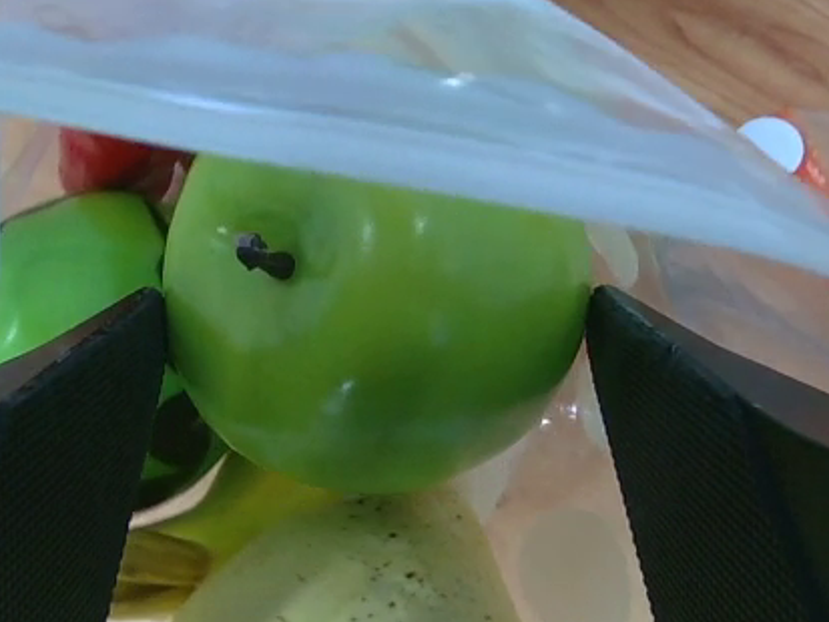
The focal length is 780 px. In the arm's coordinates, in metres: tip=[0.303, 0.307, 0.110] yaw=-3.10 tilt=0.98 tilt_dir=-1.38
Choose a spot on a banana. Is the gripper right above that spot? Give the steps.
Banana: pixel (201, 526)
Going straight down, the gripper lands at: (377, 317)
Offset right in the picture ~ -0.037 m
Offset up in the picture ~ -0.043 m
Picture right, in the arm's axes = (cos(yaw), sin(yaw)) = (cos(-3.10), sin(-3.10)) = (-0.999, -0.042)
Picture up, in the arm's axes = (-sin(yaw), cos(yaw)) = (0.042, -0.999)
Move = offset right * picture right + offset up * picture up = -0.037 * (-0.999, -0.042) + (-0.043) * (0.042, -0.999) = (0.035, 0.045) m
New position = tip + move = (0.303, 0.307) + (0.035, 0.045) = (0.338, 0.352) m
Length of the move = sqrt(0.035**2 + 0.045**2) = 0.057 m
Lined up (within 0.02 m)? 0.057 >= 0.02, so no
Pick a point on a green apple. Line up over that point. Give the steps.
Green apple: pixel (374, 336)
Going straight down, the gripper lands at: (377, 317)
Offset right in the picture ~ 0.005 m
Offset up in the picture ~ -0.002 m
Picture right, in the arm's axes = (cos(yaw), sin(yaw)) = (cos(-3.10), sin(-3.10)) = (-0.999, -0.042)
Picture up, in the arm's axes = (-sin(yaw), cos(yaw)) = (0.042, -0.999)
Move = offset right * picture right + offset up * picture up = 0.005 * (-0.999, -0.042) + (-0.002) * (0.042, -0.999) = (-0.005, 0.002) m
New position = tip + move = (0.303, 0.307) + (-0.005, 0.002) = (0.298, 0.309) m
Length of the move = sqrt((-0.005)**2 + 0.002**2) = 0.005 m
Lined up before moving (within 0.02 m)? 0.005 < 0.02, so yes
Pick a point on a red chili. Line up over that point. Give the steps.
Red chili: pixel (107, 159)
Going straight down, the gripper lands at: (377, 317)
Offset right in the picture ~ -0.075 m
Offset up in the picture ~ 0.037 m
Picture right, in the arm's axes = (cos(yaw), sin(yaw)) = (cos(-3.10), sin(-3.10)) = (-0.999, -0.042)
Picture up, in the arm's axes = (-sin(yaw), cos(yaw)) = (0.042, -0.999)
Move = offset right * picture right + offset up * picture up = -0.075 * (-0.999, -0.042) + 0.037 * (0.042, -0.999) = (0.076, -0.034) m
New position = tip + move = (0.303, 0.307) + (0.076, -0.034) = (0.379, 0.273) m
Length of the move = sqrt(0.076**2 + (-0.034)**2) = 0.083 m
Lined up before moving (within 0.02 m)? 0.083 >= 0.02, so no
